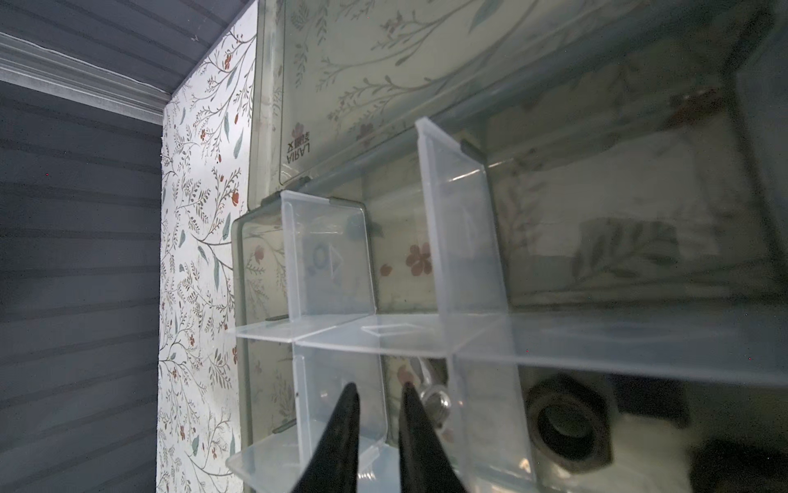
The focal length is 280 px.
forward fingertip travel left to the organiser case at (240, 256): 9.5 cm
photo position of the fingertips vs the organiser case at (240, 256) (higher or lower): lower
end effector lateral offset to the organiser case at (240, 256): 8.8 cm to the left
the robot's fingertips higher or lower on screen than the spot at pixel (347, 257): lower
